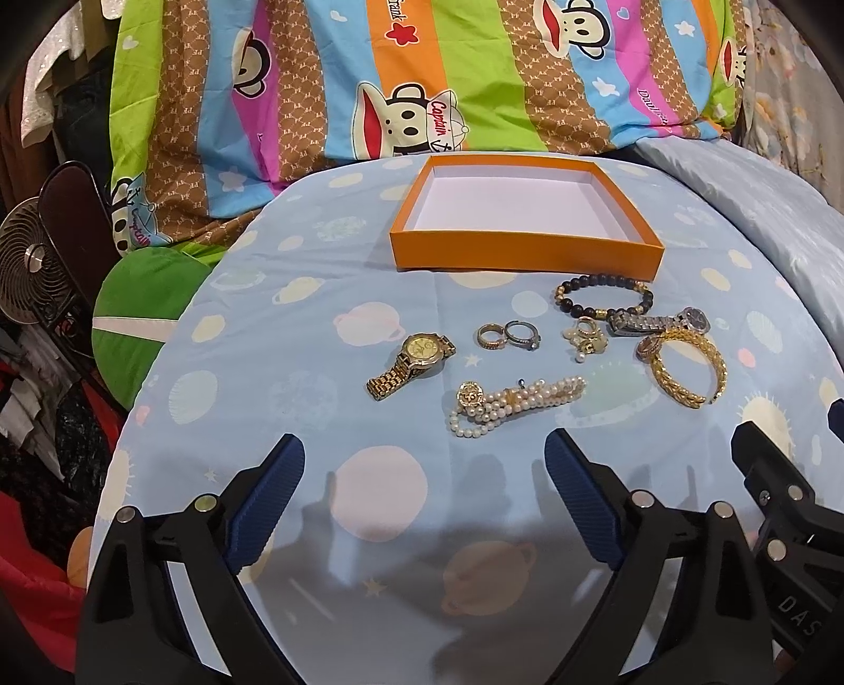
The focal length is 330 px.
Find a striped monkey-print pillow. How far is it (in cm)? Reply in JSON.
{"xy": [422, 79], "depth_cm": 46.2}
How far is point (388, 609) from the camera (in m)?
0.100
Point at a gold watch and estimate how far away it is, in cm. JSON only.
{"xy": [414, 364], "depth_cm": 17.1}
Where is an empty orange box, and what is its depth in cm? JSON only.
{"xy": [523, 253], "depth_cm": 21.6}
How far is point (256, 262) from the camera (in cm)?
29.4
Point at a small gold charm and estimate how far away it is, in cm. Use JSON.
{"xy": [586, 338], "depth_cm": 17.9}
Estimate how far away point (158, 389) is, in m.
0.196
